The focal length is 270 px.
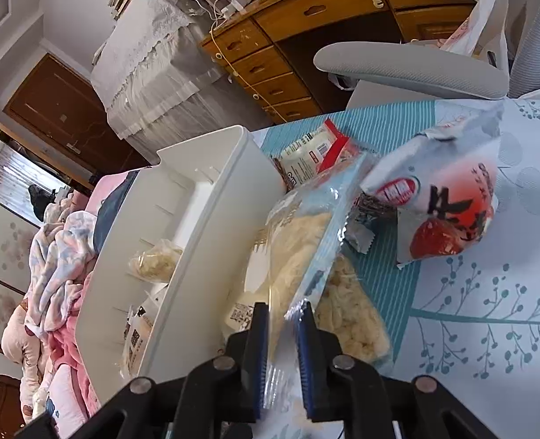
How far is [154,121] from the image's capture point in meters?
1.662

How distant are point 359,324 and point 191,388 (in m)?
0.128

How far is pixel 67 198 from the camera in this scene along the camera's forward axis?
129.37 inches

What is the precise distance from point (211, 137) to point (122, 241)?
22.5cm

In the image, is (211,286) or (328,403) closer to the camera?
(328,403)

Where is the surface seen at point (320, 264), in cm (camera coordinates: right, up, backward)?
(2.3, -2.1, -12.2)

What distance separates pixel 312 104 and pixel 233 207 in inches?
43.94

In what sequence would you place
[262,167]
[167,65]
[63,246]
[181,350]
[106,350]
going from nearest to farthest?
[181,350] → [262,167] → [106,350] → [63,246] → [167,65]

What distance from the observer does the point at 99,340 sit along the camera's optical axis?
1.100ft

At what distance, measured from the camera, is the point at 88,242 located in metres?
1.062

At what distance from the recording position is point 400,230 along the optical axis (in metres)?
0.165

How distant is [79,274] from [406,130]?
1.287m

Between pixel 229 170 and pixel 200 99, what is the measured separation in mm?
1274

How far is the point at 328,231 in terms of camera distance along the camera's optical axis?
0.418ft

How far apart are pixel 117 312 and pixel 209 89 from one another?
1209 mm

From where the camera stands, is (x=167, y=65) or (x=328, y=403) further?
(x=167, y=65)

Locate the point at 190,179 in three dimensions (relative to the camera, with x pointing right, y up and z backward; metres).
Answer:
(-0.130, 0.066, -0.430)

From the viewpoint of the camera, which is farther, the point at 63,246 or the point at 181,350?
the point at 63,246

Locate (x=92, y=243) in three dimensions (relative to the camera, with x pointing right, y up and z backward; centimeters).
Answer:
(-81.6, -9.5, -105.5)

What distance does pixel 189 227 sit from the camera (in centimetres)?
38.9

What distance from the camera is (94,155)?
281.6cm

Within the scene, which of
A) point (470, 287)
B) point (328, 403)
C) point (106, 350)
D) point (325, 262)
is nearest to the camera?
point (328, 403)

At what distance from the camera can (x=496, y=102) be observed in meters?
0.182
